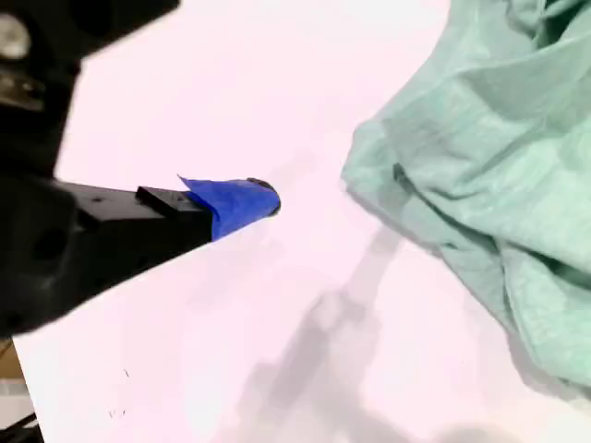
What's the camera's distance to the spot at pixel 420,29? (Unit: cm) Format: JSON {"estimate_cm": 17.7}
Distance from the spot at pixel 538,402 to the spot at pixel 366,427? (Unit: cm) Format: JSON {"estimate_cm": 6.4}
Seen from the camera, which is farther off, the spot at pixel 573,390 or the spot at pixel 366,427? Format: JSON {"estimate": "spot at pixel 366,427"}
checking depth order, the spot at pixel 531,397 or the spot at pixel 416,40 nearer the camera? Format: JSON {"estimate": "spot at pixel 531,397"}
